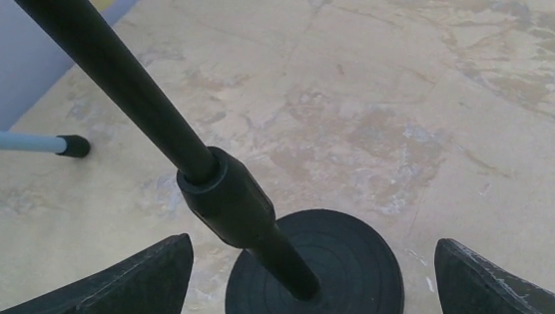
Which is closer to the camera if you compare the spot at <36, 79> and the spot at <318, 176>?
The spot at <318, 176>
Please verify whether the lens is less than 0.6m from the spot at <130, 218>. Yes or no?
Yes
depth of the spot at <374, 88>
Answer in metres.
0.340m
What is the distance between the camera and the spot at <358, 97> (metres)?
0.340m
